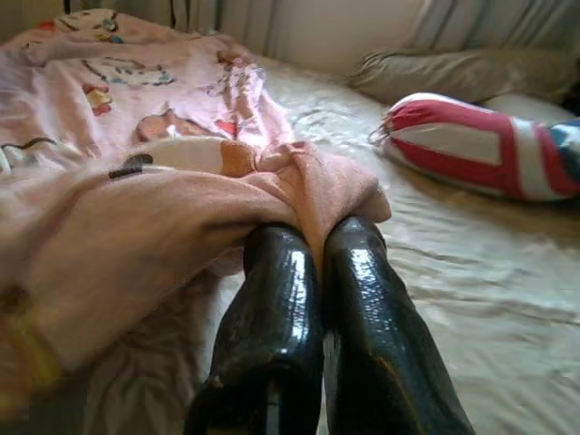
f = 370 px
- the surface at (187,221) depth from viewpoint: 9 cm.
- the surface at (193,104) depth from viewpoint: 87 cm.
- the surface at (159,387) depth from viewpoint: 36 cm.
